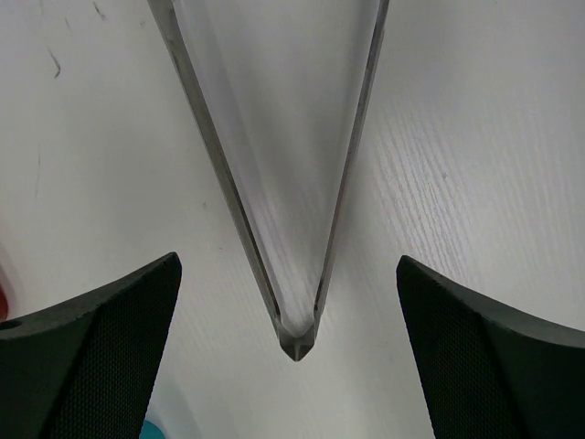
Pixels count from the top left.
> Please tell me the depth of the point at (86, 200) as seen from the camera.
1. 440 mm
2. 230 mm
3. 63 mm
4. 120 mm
2.
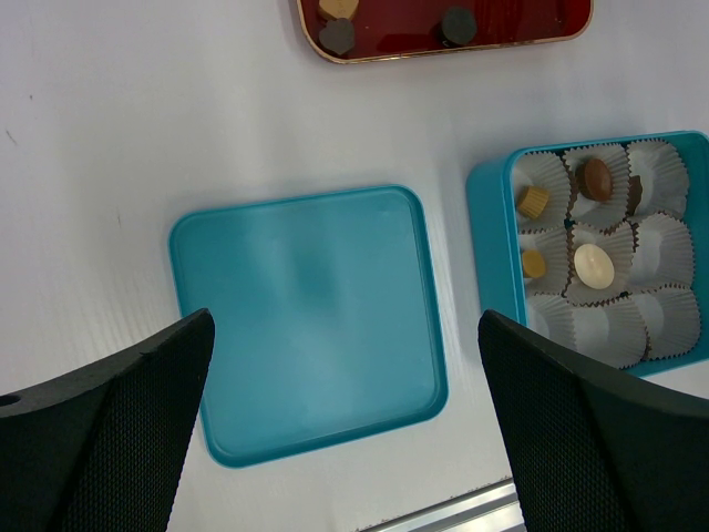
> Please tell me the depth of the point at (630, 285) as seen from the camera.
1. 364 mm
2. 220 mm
1.
